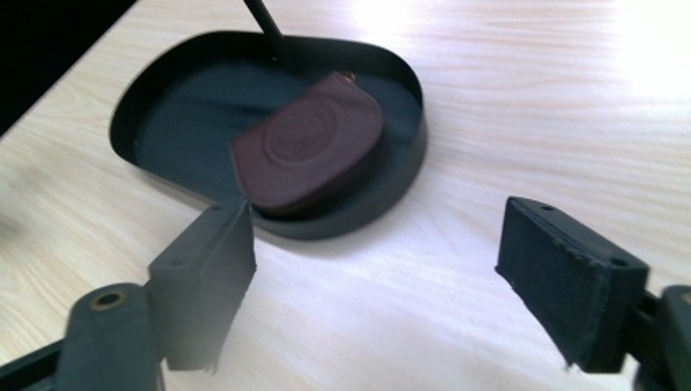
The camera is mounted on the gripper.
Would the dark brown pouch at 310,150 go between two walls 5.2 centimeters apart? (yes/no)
No
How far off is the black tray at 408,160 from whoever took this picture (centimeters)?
20.9 centimeters or so.
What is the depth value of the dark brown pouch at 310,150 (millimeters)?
Estimated at 229 millimeters.
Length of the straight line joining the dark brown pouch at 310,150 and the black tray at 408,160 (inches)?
That's roughly 2.5 inches.
